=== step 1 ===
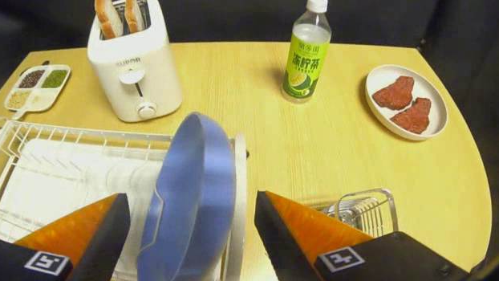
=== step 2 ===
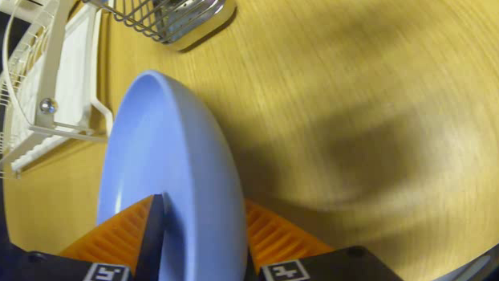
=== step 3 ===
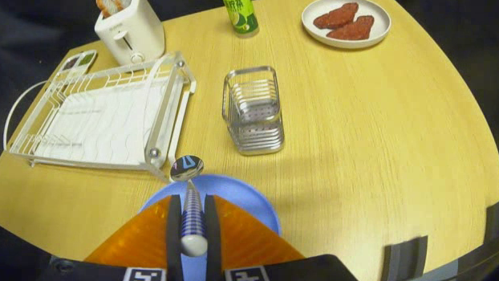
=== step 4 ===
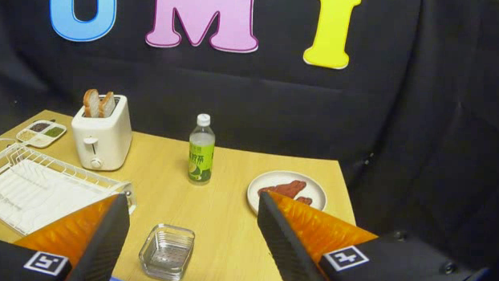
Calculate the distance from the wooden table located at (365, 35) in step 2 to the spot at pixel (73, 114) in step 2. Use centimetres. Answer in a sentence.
From the wooden table located at (365, 35) in step 2 to the spot at pixel (73, 114) in step 2 it is 33.6 cm.
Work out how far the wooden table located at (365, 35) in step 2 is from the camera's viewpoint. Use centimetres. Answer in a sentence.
The distance from the camera to the wooden table located at (365, 35) in step 2 comes out to 13.9 cm.
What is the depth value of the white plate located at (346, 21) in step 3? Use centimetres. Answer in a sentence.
Measured from the camera, the white plate located at (346, 21) in step 3 is 49.5 cm away.
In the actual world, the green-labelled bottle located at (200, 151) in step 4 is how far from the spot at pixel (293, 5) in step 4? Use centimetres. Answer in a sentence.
distance from the green-labelled bottle located at (200, 151) in step 4 to the spot at pixel (293, 5) in step 4 is roughly 54.2 cm
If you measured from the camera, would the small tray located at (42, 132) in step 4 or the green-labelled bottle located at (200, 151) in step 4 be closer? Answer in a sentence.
Of the small tray located at (42, 132) in step 4 and the green-labelled bottle located at (200, 151) in step 4, the lower depth value goes to the green-labelled bottle.
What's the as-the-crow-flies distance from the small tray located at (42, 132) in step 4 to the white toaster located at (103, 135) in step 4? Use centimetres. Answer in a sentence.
As the crow flies, the small tray located at (42, 132) in step 4 to the white toaster located at (103, 135) in step 4 is 37.7 cm.
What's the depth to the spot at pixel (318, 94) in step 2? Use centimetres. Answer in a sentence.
The image puts the spot at pixel (318, 94) in step 2 at a depth of 15.3 cm.
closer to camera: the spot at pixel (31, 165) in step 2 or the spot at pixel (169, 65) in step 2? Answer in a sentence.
Of the spot at pixel (31, 165) in step 2 and the spot at pixel (169, 65) in step 2, the shallower in depth is the spot at pixel (169, 65) in step 2.
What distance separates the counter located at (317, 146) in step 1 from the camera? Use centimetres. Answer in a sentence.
Looking through the camera, the counter located at (317, 146) in step 1 is about 42.0 cm away.
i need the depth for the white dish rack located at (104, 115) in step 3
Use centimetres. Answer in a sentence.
From the lens, the white dish rack located at (104, 115) in step 3 is about 51.1 cm away.
